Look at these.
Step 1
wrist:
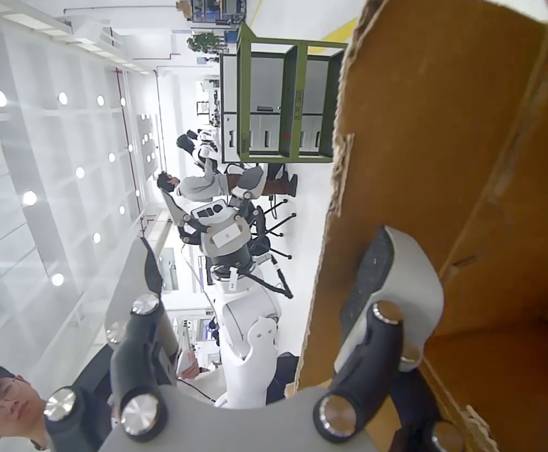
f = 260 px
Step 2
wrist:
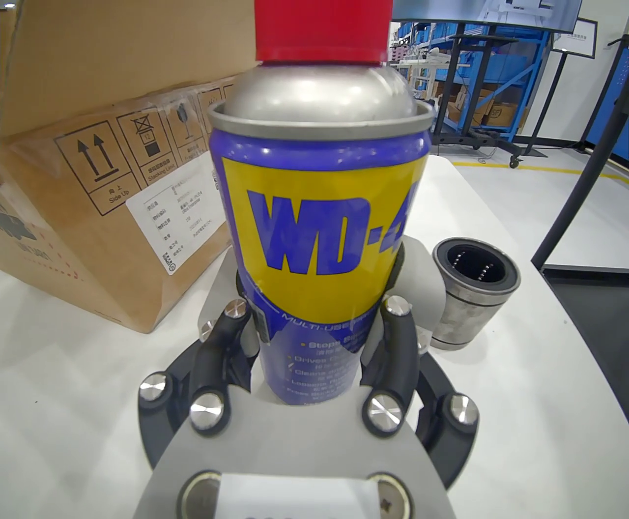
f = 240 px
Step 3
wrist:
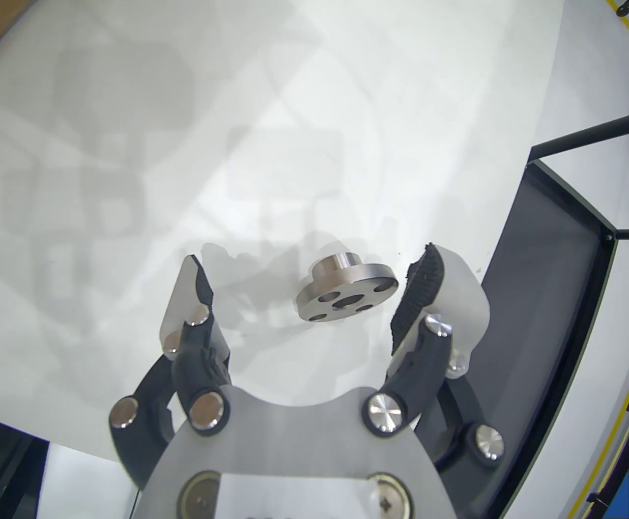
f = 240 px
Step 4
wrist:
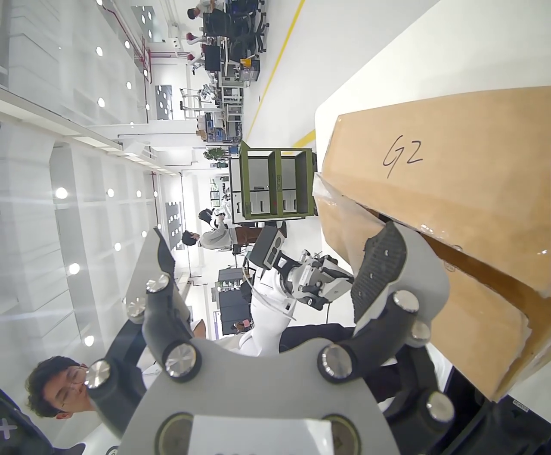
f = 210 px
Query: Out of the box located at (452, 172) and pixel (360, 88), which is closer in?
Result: That would be the box located at (452, 172).
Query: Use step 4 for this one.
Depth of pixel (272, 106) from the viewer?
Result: It's about 3326 millimeters away.
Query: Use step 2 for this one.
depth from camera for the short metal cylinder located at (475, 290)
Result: Estimated at 135 millimeters.
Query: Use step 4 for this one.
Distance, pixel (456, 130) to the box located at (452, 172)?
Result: Roughly 35 millimeters.
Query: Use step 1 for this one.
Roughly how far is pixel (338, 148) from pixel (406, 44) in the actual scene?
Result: Estimated: 42 millimeters.
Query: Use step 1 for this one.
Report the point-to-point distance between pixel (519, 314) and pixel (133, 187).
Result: The distance is about 7751 millimeters.
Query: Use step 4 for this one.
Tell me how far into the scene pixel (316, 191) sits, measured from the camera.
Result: Depth: 363 millimeters.
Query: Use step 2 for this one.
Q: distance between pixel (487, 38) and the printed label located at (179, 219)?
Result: Just about 2542 millimeters.
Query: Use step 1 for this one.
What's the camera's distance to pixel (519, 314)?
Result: I'd estimate 225 millimeters.
